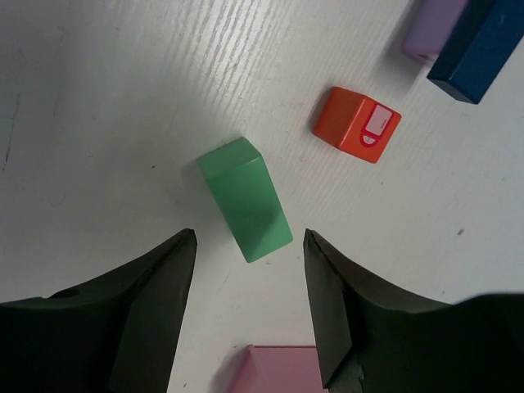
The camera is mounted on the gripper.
Input: If image x increased to the left instead, would the x of the green block at column 233, row 168 minus the x of the blue block at column 488, row 32 be positive or negative?
Output: positive
Input: Dragging the mouse pointer from the blue block at column 488, row 32 to the green block at column 233, row 168 in this image, which way would it move, right or left?
Output: left
